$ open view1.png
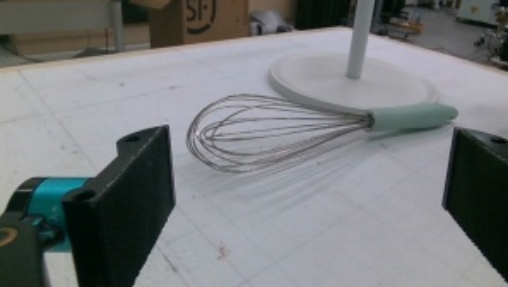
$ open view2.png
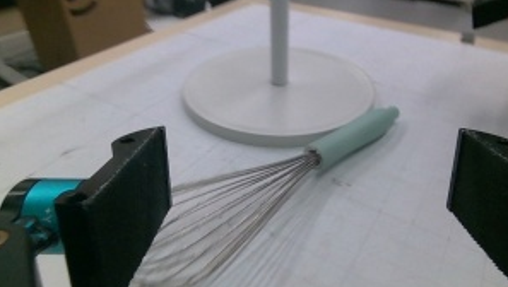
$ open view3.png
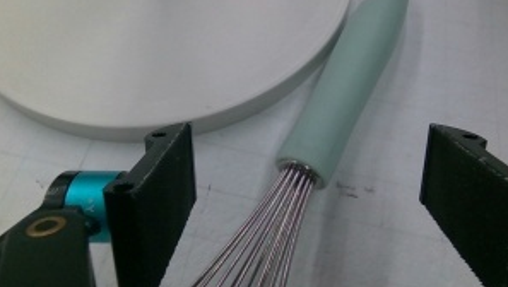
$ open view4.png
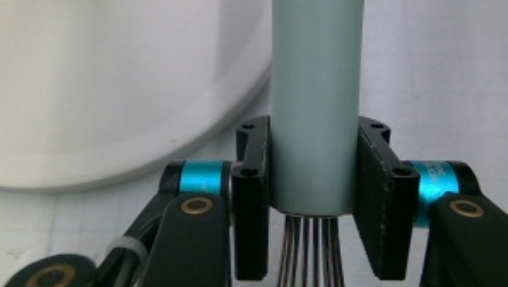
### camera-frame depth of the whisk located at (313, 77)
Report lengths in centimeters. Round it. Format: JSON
{"answer_cm": 8}

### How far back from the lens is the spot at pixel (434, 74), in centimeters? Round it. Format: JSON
{"answer_cm": 17}

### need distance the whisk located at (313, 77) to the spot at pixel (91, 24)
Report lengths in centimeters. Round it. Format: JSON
{"answer_cm": 12}

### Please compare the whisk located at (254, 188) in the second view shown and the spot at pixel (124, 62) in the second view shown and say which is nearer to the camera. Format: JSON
{"answer": "whisk located at (254, 188) in the second view shown"}

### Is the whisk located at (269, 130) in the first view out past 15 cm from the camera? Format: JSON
{"answer": true}

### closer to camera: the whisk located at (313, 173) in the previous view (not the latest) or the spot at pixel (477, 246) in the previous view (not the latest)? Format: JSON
{"answer": "spot at pixel (477, 246) in the previous view (not the latest)"}

